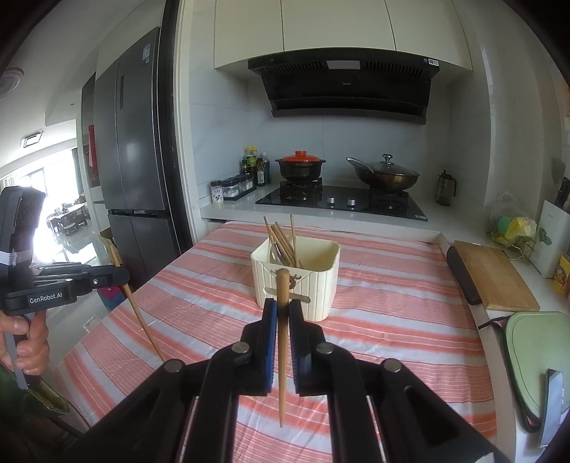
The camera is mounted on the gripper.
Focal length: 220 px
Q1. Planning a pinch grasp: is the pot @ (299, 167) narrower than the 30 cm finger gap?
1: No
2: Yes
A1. 2

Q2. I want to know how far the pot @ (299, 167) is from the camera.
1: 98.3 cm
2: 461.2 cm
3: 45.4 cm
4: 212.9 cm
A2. 1

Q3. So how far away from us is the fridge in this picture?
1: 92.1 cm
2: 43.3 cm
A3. 1

